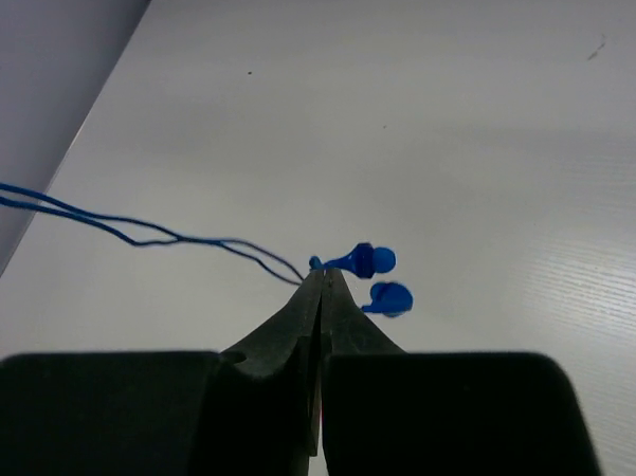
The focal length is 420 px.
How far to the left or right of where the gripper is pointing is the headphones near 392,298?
right: 0.046 m
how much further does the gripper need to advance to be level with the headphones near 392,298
0.085 m
